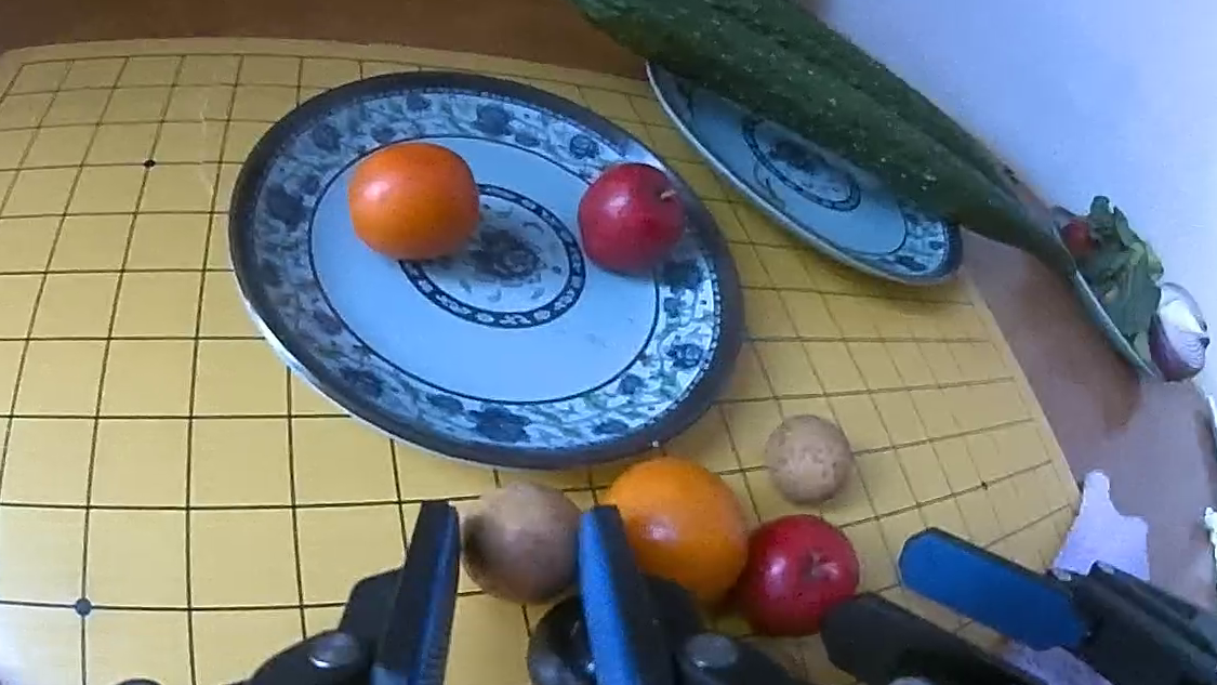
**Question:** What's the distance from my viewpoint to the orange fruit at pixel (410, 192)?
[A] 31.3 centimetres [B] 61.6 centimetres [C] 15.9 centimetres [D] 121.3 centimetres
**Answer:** C

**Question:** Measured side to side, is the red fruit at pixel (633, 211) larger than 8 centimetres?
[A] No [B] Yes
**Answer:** A

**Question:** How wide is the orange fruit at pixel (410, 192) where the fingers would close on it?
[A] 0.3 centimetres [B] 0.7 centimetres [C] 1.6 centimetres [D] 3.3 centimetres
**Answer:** D

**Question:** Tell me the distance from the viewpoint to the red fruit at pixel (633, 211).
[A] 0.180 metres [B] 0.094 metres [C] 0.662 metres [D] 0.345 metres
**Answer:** A

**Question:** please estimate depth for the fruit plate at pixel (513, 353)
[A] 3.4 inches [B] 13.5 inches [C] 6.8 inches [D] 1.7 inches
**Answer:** C

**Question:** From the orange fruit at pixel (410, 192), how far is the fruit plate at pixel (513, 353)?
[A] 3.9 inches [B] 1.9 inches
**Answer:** B

